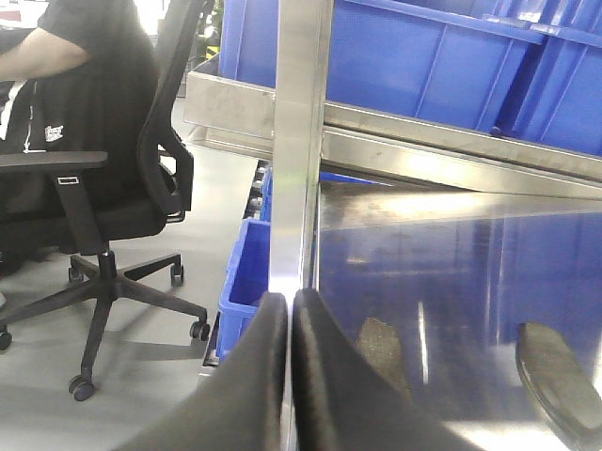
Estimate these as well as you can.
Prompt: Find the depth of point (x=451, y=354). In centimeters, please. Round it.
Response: About 34 cm from the camera.

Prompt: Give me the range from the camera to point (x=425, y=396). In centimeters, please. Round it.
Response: That's 30 cm.

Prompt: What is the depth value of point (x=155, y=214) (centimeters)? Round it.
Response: 118 cm, roughly.

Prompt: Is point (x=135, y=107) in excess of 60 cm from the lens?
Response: yes

